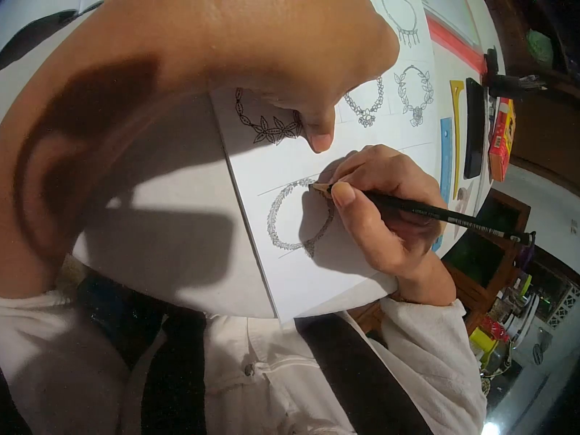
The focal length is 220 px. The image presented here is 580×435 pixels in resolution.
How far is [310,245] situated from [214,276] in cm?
8.3

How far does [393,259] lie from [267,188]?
9.9 cm

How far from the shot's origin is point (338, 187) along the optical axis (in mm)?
138

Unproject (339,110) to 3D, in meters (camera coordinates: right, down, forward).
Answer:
(0.038, -0.079, 0.151)

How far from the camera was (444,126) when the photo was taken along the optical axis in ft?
0.695

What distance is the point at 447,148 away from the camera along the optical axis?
0.747 ft

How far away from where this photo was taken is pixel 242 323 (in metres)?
0.256

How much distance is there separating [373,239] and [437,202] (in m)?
0.048

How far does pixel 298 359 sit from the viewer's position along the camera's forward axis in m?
0.201

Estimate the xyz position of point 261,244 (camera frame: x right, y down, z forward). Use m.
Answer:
(-0.021, 0.020, 0.163)

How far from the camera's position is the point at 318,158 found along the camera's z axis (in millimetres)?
159

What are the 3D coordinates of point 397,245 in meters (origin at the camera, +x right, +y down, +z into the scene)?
(0.072, 0.019, 0.136)

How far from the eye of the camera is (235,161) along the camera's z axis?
0.132 metres

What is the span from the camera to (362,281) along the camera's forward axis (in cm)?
23.8

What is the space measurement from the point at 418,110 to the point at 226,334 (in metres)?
0.324

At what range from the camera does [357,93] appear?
0.151 metres
